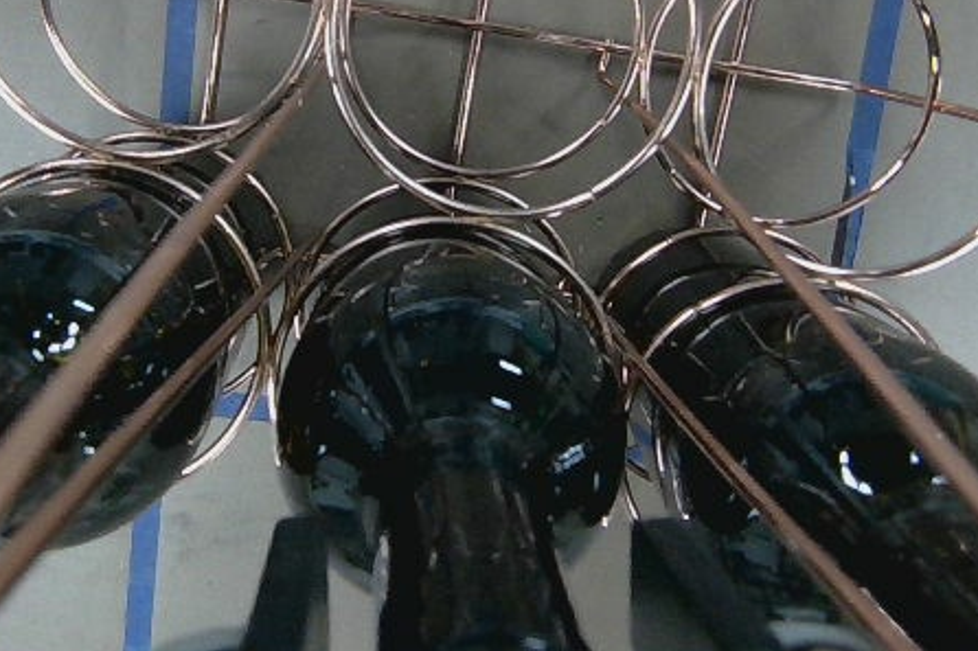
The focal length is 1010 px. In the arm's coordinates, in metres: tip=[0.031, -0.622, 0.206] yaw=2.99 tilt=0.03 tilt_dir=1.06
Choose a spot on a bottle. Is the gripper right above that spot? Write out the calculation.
Bottle: pixel (452, 415)
Going straight down, the gripper lands at: (443, 292)
Error right in the image ~ -0.002 m
Error up in the image ~ 0.016 m, after correcting for the viewing angle (in raw pixels, the point is below the landing spot)
Image right, in the arm's axes = (cos(yaw), sin(yaw)) = (cos(2.99), sin(2.99)) = (-0.989, 0.151)
Image up, in the arm's axes = (-sin(yaw), cos(yaw)) = (-0.151, -0.989)
Move = error right * image right + error up * image up = -0.002 * (-0.989, 0.151) + 0.016 * (-0.151, -0.989) = (0.000, -0.016) m
New position = tip + move = (0.031, -0.622) + (0.000, -0.016) = (0.031, -0.638) m
Length of the move = sqrt(0.000**2 + (-0.016)**2) = 0.016 m
Lined up (within 0.02 m)? 0.016 < 0.02, so yes
